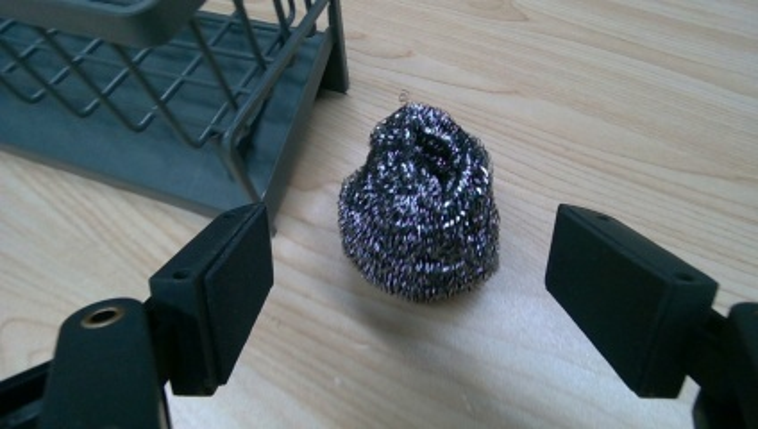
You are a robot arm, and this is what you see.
- estimated width of the steel wool scourer (inches): 2.1
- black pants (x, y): not in this picture
